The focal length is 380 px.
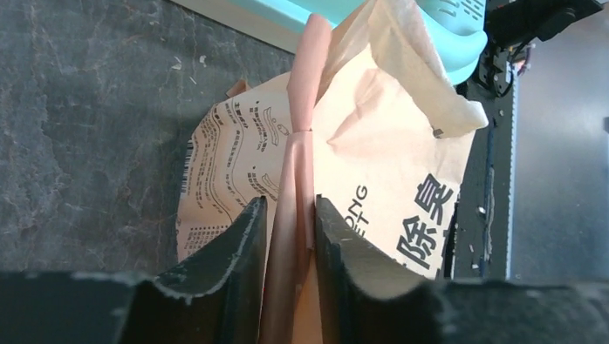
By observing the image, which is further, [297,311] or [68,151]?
[68,151]

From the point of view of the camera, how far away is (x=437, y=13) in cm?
38.3

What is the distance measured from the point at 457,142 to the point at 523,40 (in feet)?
1.58

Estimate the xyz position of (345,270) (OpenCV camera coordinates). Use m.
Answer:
(0.008, 0.021, 0.080)

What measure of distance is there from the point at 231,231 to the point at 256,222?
0.01m

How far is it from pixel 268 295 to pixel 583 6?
1.870 feet

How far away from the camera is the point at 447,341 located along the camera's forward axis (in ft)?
0.11

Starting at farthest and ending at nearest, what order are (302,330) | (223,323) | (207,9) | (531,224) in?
(531,224), (207,9), (302,330), (223,323)

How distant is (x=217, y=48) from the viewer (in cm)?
35.1

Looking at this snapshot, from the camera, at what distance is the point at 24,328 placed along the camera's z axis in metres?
0.03

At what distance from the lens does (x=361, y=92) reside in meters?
0.17

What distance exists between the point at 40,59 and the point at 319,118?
9.67 inches

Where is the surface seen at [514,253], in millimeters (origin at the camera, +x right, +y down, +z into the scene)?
(312, 122, 569)

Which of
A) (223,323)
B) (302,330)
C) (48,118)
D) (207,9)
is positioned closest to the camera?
(223,323)

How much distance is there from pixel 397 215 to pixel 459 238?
0.38 meters

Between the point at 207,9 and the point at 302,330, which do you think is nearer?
the point at 302,330

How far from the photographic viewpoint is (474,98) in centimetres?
56.0

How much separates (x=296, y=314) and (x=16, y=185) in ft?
0.80

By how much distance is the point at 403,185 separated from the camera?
17.8 cm

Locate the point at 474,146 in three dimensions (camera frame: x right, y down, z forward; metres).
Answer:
(0.244, -0.037, 0.547)

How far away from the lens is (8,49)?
262 millimetres

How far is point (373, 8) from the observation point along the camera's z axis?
0.17 m
